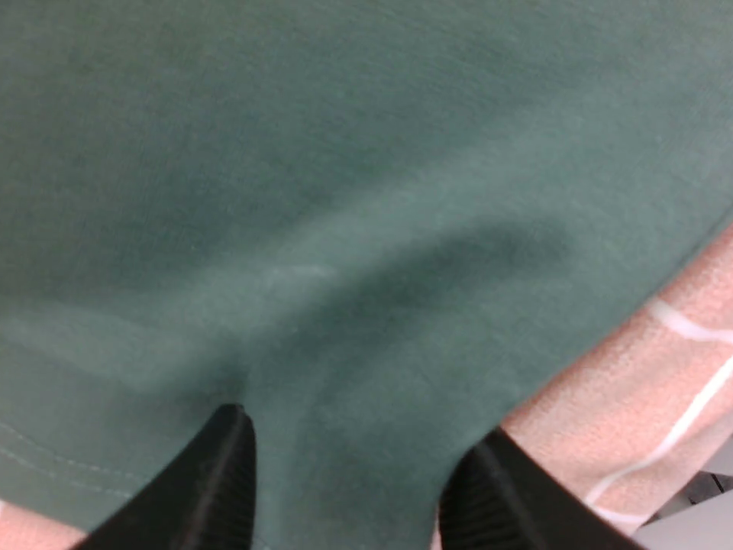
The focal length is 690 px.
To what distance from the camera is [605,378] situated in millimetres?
127

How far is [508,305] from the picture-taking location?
0.373ft

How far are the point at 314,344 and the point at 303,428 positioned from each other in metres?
0.014

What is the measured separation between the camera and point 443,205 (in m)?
0.109

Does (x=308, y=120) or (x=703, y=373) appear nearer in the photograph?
(x=308, y=120)

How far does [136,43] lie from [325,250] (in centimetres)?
4.2

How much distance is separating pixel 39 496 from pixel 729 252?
0.137 meters

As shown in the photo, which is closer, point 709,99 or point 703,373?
point 709,99

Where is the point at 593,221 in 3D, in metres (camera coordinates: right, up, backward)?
(0.035, 0.008, -0.109)

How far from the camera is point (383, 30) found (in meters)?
0.098

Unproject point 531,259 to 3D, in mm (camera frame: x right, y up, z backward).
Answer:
(26, 2, -112)

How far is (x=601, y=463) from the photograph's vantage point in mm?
134

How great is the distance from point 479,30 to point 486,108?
1.1cm

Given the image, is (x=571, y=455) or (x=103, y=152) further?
(x=571, y=455)

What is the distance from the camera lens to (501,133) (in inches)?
4.13

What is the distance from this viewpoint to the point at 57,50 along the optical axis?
9.9cm

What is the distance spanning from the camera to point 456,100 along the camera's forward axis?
0.337ft

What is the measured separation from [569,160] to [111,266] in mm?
76

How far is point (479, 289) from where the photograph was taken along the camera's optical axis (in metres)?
0.114

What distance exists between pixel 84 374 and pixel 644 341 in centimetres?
10.0

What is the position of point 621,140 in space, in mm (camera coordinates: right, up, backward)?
(38, 20, -105)
